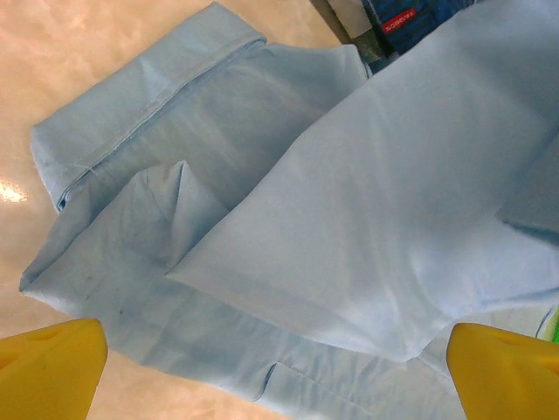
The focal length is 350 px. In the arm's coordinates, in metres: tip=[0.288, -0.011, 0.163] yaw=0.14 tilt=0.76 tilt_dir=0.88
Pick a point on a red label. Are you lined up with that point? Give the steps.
Red label: pixel (396, 22)
Going straight down, the gripper lands at: (142, 272)
Error right in the picture: about 0.167 m
Error up in the picture: about 0.184 m
Picture right, in the arm's axes = (cos(yaw), sin(yaw)) = (cos(0.14), sin(0.14)) = (0.990, 0.140)
Picture up, in the arm's axes = (-sin(yaw), cos(yaw)) = (-0.140, 0.990)
Move = error right * picture right + error up * picture up = 0.167 * (0.990, 0.140) + 0.184 * (-0.140, 0.990) = (0.140, 0.206) m
Target = tip + move = (0.288, -0.011) + (0.140, 0.206) = (0.428, 0.195) m
Distance to move = sqrt(0.140^2 + 0.206^2) = 0.249 m
Lined up (within 0.02 m)? 0.249 >= 0.02, so no
